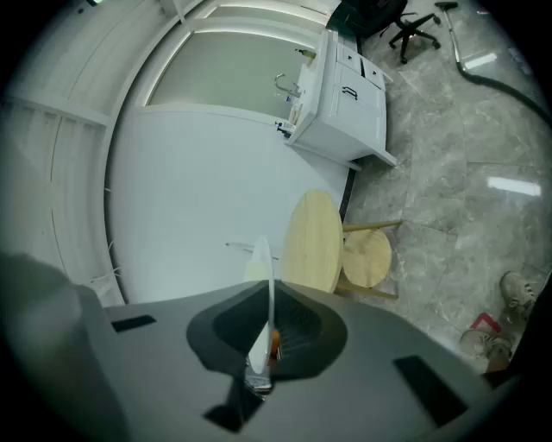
The spot at column 179, row 288 is how far from the camera? Answer in a sentence.
Seen from the camera, the spot at column 179, row 288 lies at a depth of 121.2 cm.
The spot at column 272, row 236 is how far from the camera? Answer in a sentence.
Seen from the camera, the spot at column 272, row 236 lies at a depth of 120.3 cm.
The spot at column 166, row 271 is how far from the camera? Answer in a sentence.
Seen from the camera, the spot at column 166, row 271 lies at a depth of 114.5 cm.
